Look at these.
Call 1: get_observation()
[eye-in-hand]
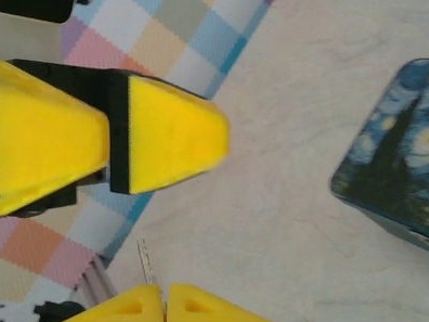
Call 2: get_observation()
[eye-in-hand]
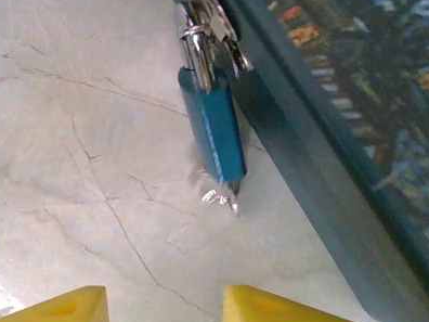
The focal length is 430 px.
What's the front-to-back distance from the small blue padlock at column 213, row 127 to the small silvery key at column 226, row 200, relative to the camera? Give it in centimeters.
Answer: 2.7cm
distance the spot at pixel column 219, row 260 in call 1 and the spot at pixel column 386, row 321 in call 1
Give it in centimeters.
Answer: 22.2cm
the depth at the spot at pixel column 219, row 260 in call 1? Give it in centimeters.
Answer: 53.2cm
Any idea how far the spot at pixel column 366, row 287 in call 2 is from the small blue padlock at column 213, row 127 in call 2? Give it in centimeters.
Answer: 5.3cm
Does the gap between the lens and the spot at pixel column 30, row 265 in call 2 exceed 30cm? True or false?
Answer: false
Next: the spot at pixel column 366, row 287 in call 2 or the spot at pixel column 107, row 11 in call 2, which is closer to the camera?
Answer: the spot at pixel column 366, row 287 in call 2
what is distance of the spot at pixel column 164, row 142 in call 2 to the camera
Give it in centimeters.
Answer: 13.4cm
